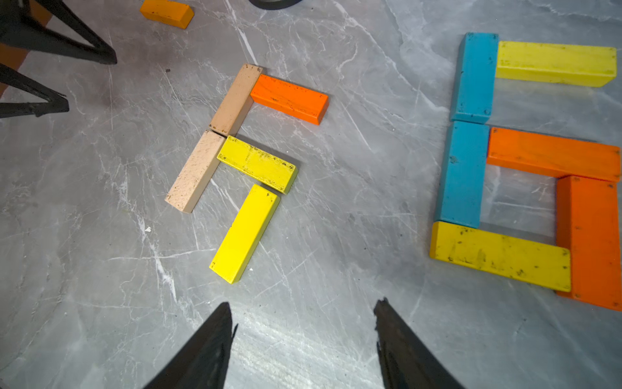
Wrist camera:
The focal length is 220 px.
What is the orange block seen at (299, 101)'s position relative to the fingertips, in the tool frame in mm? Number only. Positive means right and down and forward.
[-8, -61, +197]
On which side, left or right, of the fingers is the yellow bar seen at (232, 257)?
left
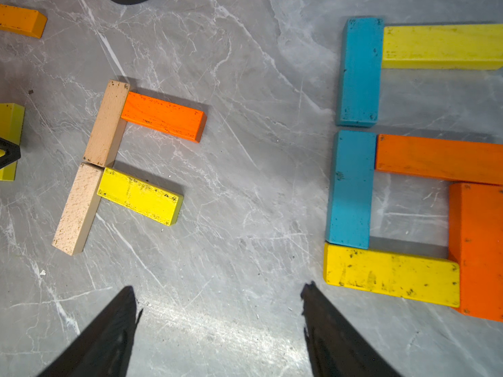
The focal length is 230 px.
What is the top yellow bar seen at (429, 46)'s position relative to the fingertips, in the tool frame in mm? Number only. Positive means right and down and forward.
[+173, -88, +152]
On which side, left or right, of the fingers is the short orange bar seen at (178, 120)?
left
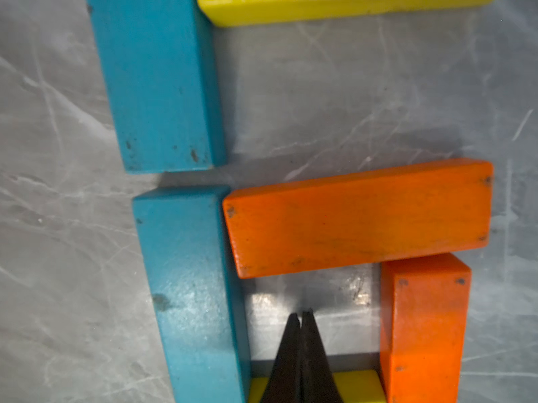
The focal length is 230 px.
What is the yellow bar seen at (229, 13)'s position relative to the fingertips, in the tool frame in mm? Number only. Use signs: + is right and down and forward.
[-22, -103, +20]
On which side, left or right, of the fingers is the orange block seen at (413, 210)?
right
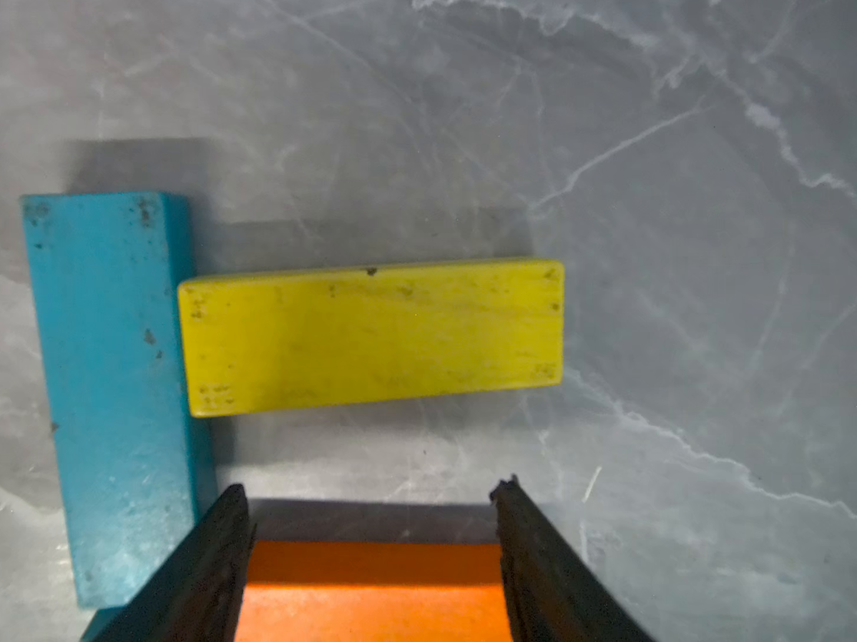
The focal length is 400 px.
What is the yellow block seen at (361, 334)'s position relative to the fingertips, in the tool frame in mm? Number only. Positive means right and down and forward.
[-4, -36, +15]
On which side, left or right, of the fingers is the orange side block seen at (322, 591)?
left
